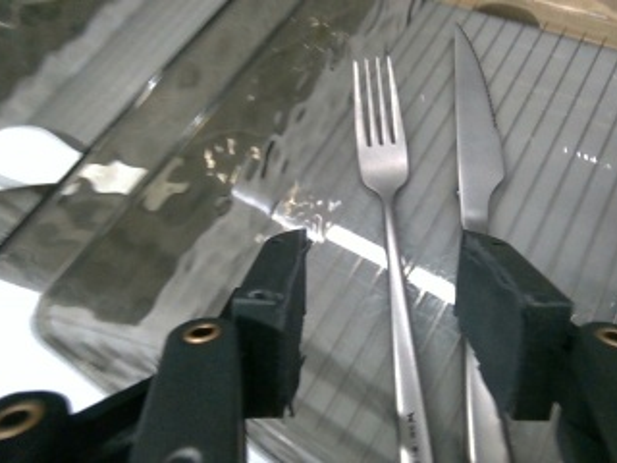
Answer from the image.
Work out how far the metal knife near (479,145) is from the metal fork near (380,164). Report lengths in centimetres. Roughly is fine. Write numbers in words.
five centimetres
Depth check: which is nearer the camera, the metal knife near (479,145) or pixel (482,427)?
pixel (482,427)
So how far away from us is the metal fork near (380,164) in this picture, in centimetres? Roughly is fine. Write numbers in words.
twenty centimetres
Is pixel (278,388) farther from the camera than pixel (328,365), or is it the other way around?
pixel (328,365)
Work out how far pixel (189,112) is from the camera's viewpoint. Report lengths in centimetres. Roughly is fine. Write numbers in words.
twenty-four centimetres
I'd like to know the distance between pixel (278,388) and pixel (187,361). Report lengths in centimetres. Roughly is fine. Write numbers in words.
two centimetres
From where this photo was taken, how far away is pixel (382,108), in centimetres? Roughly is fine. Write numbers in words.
twenty-one centimetres
